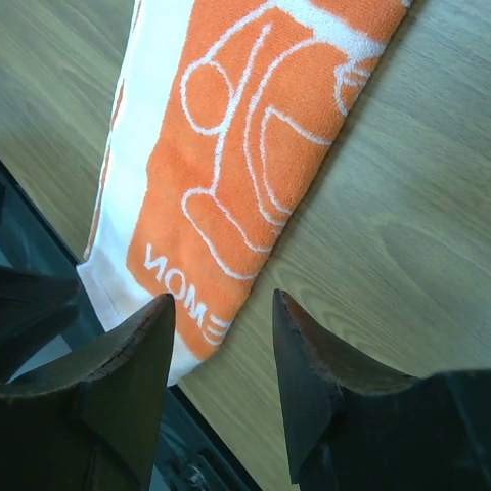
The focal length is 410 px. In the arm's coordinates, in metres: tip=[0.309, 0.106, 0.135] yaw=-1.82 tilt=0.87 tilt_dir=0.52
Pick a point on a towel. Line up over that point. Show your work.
Towel: at (236, 94)
Going straight down, the gripper lands at: (350, 237)
Offset right in the image ≈ -0.070 m
Offset up in the image ≈ 0.079 m
Image right, in the arm's axes = (cos(yaw), sin(yaw)) = (cos(-1.82), sin(-1.82)) = (-0.247, -0.969)
Image up, in the arm's axes = (-sin(yaw), cos(yaw)) = (0.969, -0.247)
Move = offset right × image right + offset up × image up = -0.070 × (-0.247, -0.969) + 0.079 × (0.969, -0.247) = (0.094, 0.048) m
New position = tip + move = (0.309, 0.106) + (0.094, 0.048) = (0.403, 0.154) m
Length of the move = √(0.094² + 0.048²) = 0.106 m
Already lined up (within 0.02 m)? 0.106 ≥ 0.02, so no
